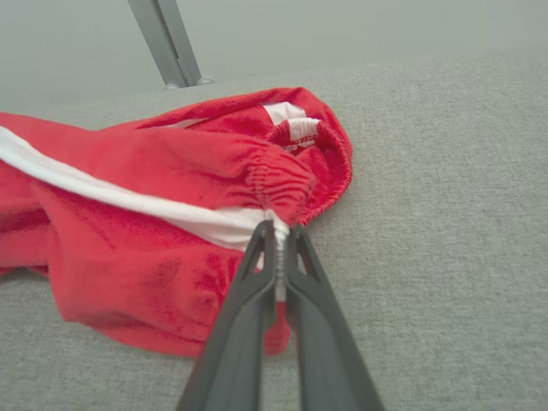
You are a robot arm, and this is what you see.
Operator: distance from camera to pixel 13,77, in centimeters? Roughly is fine. Leave out the unit.
Robot: 65
Operator: distance from camera to pixel 377,98, in centimeters? Roughly is fine. Leave out the unit.
Robot: 27
Operator: distance from camera to pixel 52,256, in centimeters? Roughly is fine. Leave out the unit.
Robot: 16
Operator: distance from camera to pixel 31,301, in centimeters? Roughly is fine. Leave out the unit.
Robot: 18
